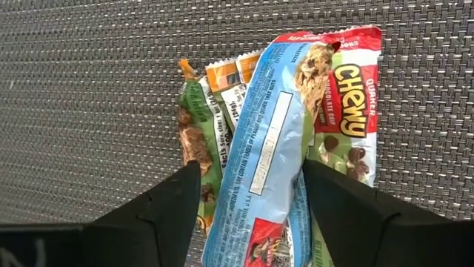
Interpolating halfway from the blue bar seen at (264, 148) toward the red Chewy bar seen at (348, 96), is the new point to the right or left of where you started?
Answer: right
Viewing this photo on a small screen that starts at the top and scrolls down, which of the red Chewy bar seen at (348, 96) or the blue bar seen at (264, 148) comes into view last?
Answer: the blue bar
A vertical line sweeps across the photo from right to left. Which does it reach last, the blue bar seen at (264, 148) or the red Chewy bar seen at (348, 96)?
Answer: the blue bar
